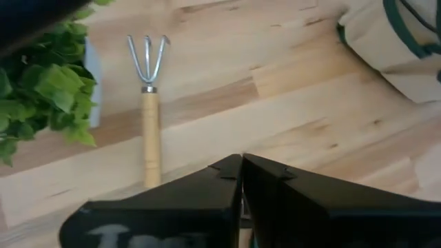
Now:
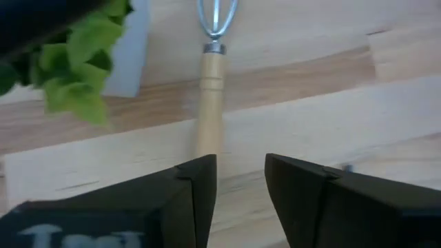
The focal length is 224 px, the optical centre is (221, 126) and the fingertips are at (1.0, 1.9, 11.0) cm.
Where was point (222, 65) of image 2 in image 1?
[155, 100]
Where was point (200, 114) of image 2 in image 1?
[143, 133]
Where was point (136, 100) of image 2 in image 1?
[99, 128]
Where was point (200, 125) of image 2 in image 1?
[144, 140]
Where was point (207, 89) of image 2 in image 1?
[146, 117]
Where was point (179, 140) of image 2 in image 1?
[132, 151]
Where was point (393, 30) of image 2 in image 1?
[266, 65]
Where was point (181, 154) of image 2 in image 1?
[134, 161]
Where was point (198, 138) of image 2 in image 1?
[144, 149]
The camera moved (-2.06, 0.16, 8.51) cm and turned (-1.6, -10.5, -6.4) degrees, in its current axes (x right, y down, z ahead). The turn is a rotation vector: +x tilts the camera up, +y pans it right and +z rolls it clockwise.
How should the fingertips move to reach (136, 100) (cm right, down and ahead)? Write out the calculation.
In image 1: (99, 128)
Lens distortion: small, but there's too little parallax to triangulate reliably
Depth ≈ 15.0 cm
Right of the camera = (x − centre x) × depth / focal length = (136 − 221) × 15.0 / 224 = -5.7 cm
Down from the camera = (y − centre y) × depth / focal length = (100 − 126) × 15.0 / 224 = -1.7 cm
Offset = (right, down, depth) − fingertips = (-5.7, -1.7, 15.0) − (1.0, 1.9, 11.0) = (-6.7, -3.6, 4.0) cm
Would closing now pinch that exact spot? no
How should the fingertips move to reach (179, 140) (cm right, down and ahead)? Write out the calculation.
In image 1: (132, 151)
Lens distortion: small
Corrected for the turn = (132, 151) rotated by (1.6, 10.5, 6.4) degrees = (175, 136)
Disparity in x = 175 − 179 = -4 px, too small to triangulate
Depth ≈ 14.9 cm
Right of the camera = (x − centre x) × depth / focal length = (179 − 221) × 14.9 / 224 = -2.8 cm
Down from the camera = (y − centre y) × depth / focal length = (140 − 126) × 14.9 / 224 = 0.9 cm
Offset = (right, down, depth) − fingertips = (-2.8, 0.9, 14.9) − (1.0, 1.9, 11.0) = (-3.8, -1.0, 3.9) cm
Would closing now pinch that exact spot? no
